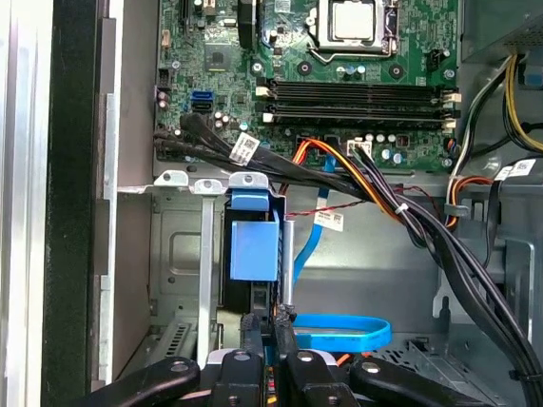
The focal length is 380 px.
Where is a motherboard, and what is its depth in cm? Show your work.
Position in the image: (291, 46)
Edges: (159, 59), (457, 61)
Apparent size = √((457 − 159)² + (61 − 59)²) = 298 px
Actual size ≈ 24.3 cm
Depth = focal length × actual size / apparent size = 380 × 24.3 / 298 = 31.0 cm
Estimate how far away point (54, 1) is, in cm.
15.0
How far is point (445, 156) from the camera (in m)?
0.30
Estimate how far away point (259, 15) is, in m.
0.26
